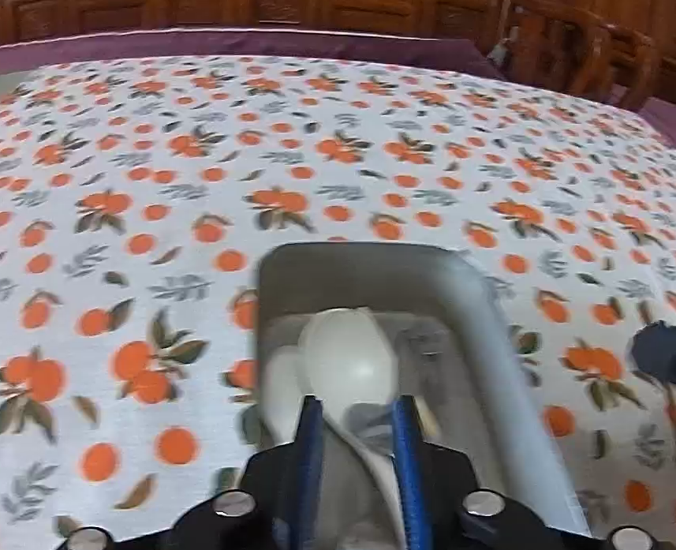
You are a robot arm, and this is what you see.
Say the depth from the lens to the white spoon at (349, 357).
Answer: 9.4 in
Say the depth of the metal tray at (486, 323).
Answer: 9.7 in
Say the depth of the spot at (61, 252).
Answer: 12.0 in
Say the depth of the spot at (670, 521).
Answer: 7.9 in
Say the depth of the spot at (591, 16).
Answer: 28.6 in
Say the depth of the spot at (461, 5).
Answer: 45.6 in
